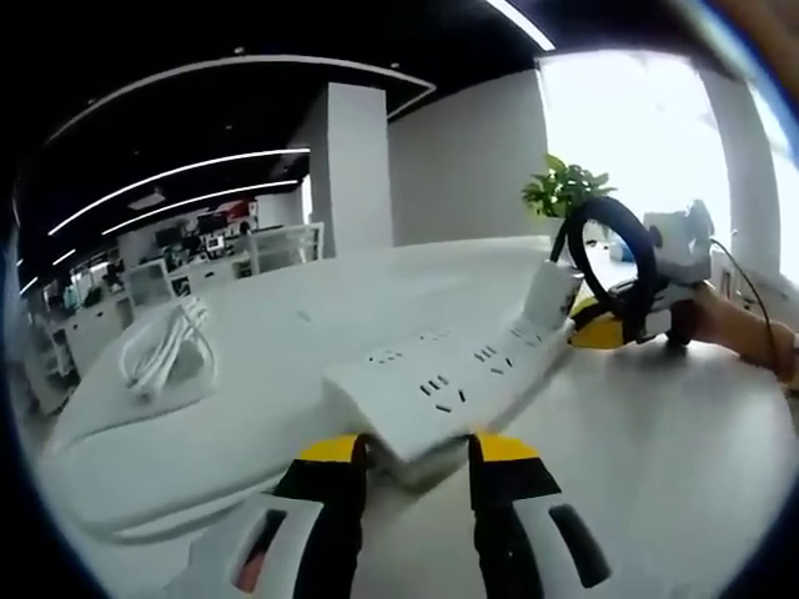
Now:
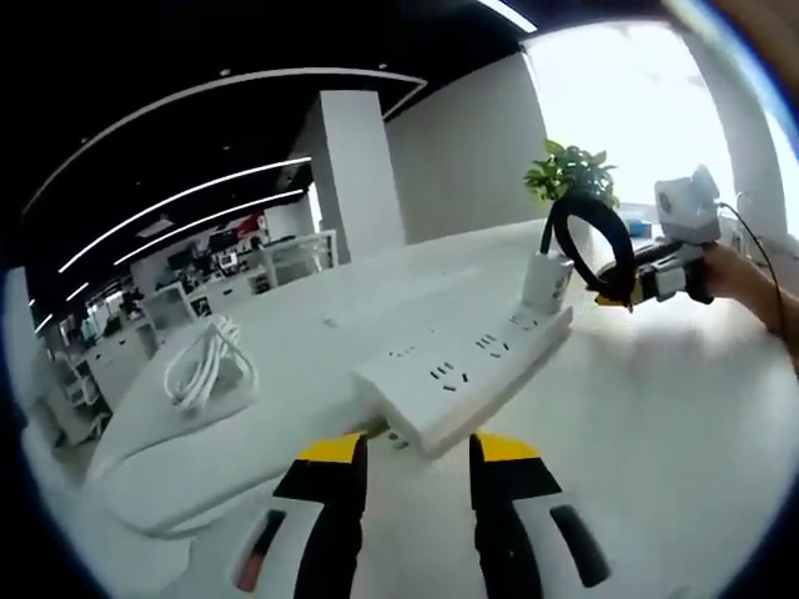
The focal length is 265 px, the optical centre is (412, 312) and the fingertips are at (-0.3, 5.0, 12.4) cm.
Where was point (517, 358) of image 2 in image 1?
[520, 376]
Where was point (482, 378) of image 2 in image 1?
[482, 398]
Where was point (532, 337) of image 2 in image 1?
[536, 353]
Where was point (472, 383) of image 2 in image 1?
[470, 403]
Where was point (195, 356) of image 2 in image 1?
[156, 336]
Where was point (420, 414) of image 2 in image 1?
[405, 438]
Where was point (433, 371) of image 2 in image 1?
[424, 385]
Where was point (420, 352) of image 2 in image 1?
[407, 360]
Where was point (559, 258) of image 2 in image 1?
[569, 270]
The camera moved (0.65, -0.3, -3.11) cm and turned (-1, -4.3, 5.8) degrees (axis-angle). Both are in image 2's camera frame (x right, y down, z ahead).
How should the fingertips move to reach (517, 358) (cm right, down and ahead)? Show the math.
Same point in image 1: (520, 376)
Lens distortion: small
With the camera's turn undone = (520, 376) rotated by (1, 4.3, -5.8) degrees = (549, 361)
Disparity in x = 549 - 517 = 32 px
Pixels from centre = 549 - 412 = 137 px
Depth = (focal length * move right - pixels from centre * move ahead) / disparity = (265 * 0.65 - 137 * (-3.11)) / 32 = (172.25 - (-426.07)) / 32 = 598.32 / 32 = 18.7 cm
Right of the camera ~ 8.0 cm
Down from the camera ~ 3.5 cm
From the fingertips = (right, down, depth) - fingertips = (8.0, 3.5, 18.7) - (-0.3, 5.0, 12.4) = (8.3, -1.5, 6.3) cm
Between the fingers? no
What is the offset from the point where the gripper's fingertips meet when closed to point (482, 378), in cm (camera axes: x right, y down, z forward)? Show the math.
Same point in image 1: (482, 398)
Lens distortion: small
With the camera's turn undone = (482, 398) rotated by (1, 4.3, -5.8) degrees = (512, 386)
Disparity in x = 512 - 482 = 30 px
Pixels from centre = 512 - 412 = 100 px
Depth = (focal length * move right - pixels from centre * move ahead) / disparity = (265 * 0.65 - 100 * (-3.11)) / 30 = (172.25 - (-311)) / 30 = 483.25 / 30 = 16.1 cm
Right of the camera ~ 4.5 cm
Down from the camera ~ 4.2 cm
From the fingertips = (right, down, depth) - fingertips = (4.5, 4.2, 16.1) - (-0.3, 5.0, 12.4) = (4.8, -0.8, 3.7) cm
Between the fingers? no
